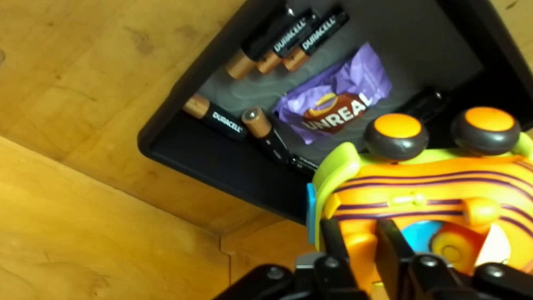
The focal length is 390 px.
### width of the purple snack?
Approximately 3.3 cm

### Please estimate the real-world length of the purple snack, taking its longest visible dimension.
Approximately 6.5 cm

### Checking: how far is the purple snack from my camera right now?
Approximately 23.1 cm

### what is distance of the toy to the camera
Approximately 16.1 cm

